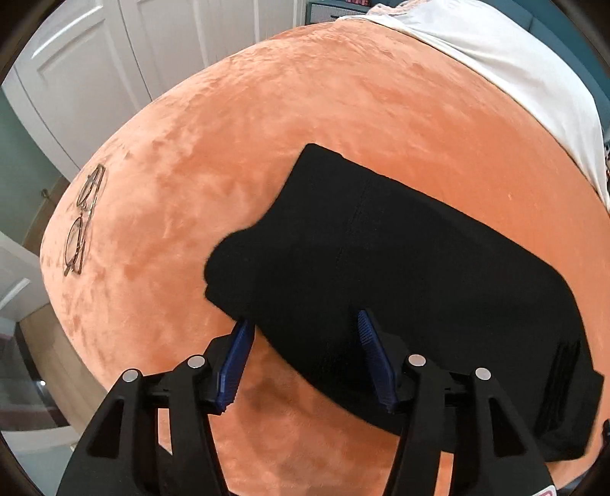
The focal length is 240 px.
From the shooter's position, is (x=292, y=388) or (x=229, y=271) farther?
(x=229, y=271)

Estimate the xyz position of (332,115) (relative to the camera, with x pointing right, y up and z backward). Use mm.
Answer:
(32, 172, -251)

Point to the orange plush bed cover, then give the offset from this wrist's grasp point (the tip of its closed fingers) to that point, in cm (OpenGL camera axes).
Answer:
(267, 134), offset (-4.2, 16.6, -9.8)

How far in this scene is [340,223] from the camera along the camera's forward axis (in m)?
0.181

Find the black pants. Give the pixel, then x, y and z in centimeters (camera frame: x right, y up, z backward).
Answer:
(400, 275), at (7.1, -1.4, -16.7)

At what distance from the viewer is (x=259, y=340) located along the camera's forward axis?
0.148m

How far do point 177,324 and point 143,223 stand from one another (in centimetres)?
9.9

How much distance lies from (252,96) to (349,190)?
0.200 meters

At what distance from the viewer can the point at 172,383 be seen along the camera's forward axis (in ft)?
0.200

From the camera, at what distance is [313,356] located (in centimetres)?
14.4

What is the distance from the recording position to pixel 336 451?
0.123 m

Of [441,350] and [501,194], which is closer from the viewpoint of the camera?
[441,350]

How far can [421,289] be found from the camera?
0.536 ft

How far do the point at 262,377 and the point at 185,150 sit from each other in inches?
9.01

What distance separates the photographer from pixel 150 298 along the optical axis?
15.1cm

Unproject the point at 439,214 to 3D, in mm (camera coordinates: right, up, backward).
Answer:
(121, 37, -189)

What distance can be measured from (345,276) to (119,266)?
0.622 feet

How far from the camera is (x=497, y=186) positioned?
241 millimetres

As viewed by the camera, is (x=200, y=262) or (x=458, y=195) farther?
(x=458, y=195)
